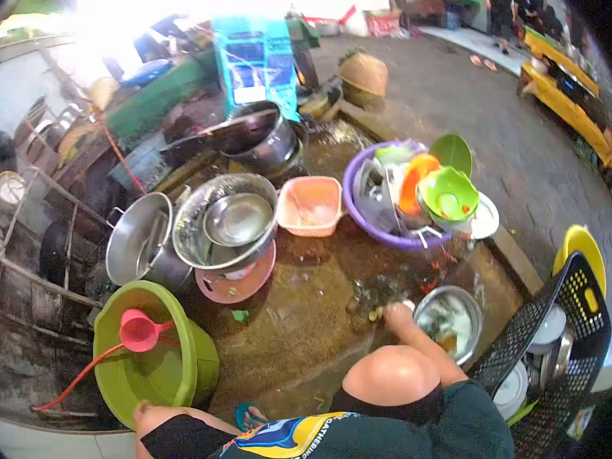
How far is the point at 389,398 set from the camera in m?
0.233

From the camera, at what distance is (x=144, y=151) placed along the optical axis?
3.278ft

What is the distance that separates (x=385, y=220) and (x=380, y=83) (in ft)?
3.103

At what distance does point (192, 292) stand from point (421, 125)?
1398 millimetres

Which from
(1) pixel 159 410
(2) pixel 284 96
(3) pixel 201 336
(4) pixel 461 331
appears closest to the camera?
(1) pixel 159 410

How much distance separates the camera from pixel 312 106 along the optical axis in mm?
1144

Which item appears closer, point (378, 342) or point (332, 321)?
point (378, 342)

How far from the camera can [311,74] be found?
4.017ft

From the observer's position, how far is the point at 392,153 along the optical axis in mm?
750

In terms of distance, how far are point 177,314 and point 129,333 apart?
0.247 metres

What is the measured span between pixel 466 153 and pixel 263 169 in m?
0.733

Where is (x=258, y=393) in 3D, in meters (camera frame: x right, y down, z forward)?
(-0.141, 0.529, 0.611)

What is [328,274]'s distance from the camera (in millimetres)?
795

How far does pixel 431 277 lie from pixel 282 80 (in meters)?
1.089

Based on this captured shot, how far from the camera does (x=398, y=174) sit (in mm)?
700

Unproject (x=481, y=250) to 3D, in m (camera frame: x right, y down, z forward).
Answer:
(0.653, 0.073, 0.687)

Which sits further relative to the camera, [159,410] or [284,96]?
[284,96]

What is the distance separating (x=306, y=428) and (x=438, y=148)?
0.832m

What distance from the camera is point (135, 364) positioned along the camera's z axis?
23.10 inches

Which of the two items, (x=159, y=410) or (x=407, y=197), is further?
(x=407, y=197)

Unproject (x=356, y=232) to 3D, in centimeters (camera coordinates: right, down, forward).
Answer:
(18.6, 1.0, 86.0)

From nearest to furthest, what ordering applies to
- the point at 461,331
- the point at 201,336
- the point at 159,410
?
the point at 159,410 < the point at 461,331 < the point at 201,336

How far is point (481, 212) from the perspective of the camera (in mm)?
553
